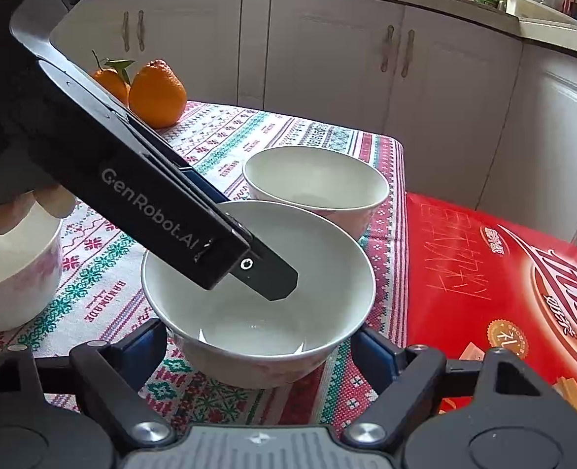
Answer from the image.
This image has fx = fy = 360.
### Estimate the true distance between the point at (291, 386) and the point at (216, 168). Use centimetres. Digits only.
26.3

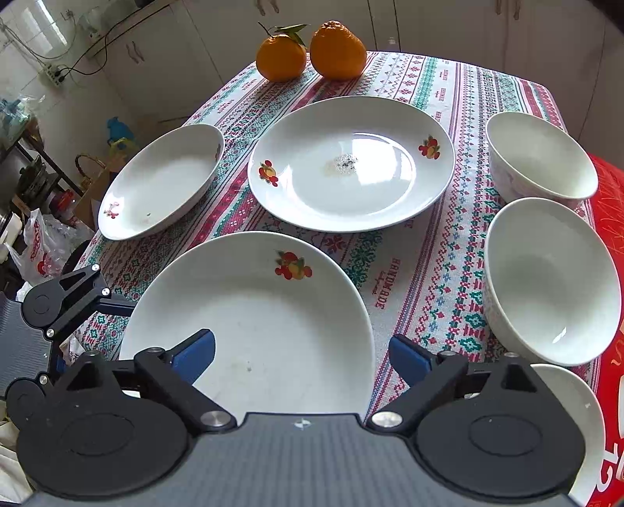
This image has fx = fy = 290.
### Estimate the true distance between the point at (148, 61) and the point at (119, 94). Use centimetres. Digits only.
43.5

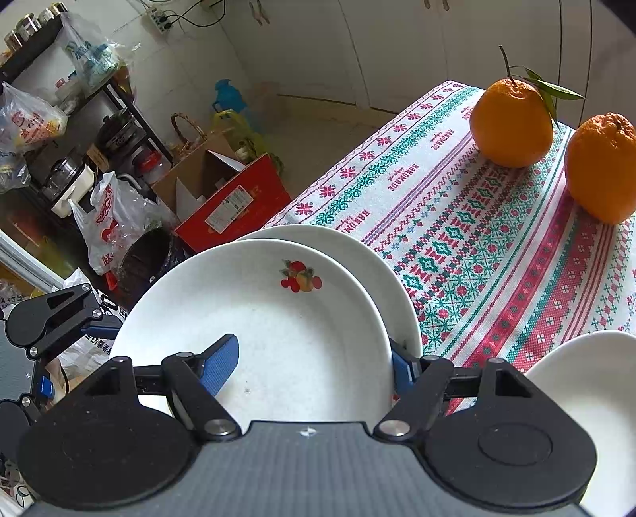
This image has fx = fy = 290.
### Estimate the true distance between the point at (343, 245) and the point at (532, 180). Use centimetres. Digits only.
19.2

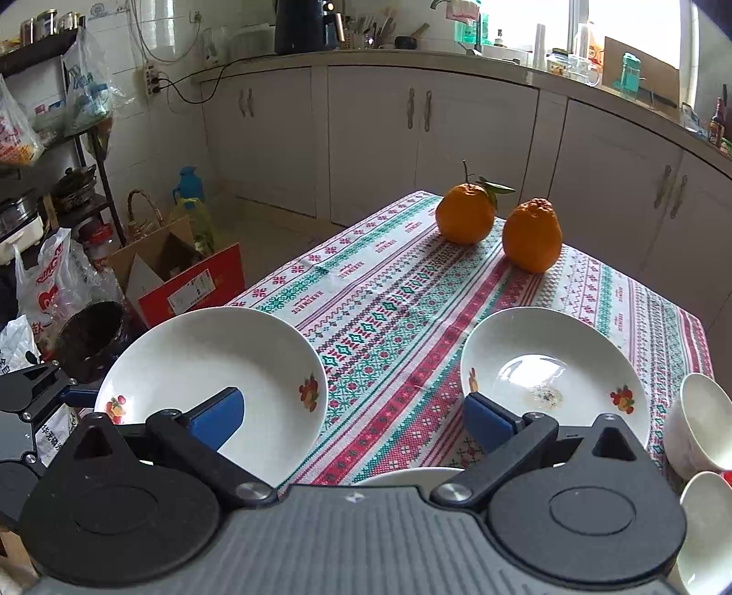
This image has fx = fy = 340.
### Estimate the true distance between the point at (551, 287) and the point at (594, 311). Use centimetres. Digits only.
6.6

